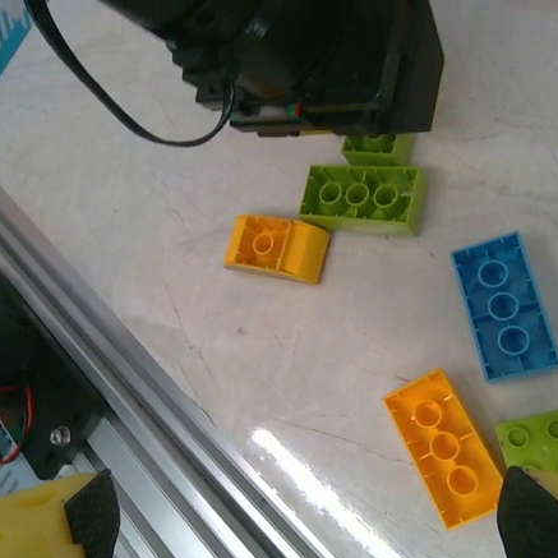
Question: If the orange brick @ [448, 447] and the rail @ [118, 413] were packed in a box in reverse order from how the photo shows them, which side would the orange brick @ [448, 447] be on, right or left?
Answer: left

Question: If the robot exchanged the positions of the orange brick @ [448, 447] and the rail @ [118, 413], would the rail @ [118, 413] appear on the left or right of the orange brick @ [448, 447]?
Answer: right

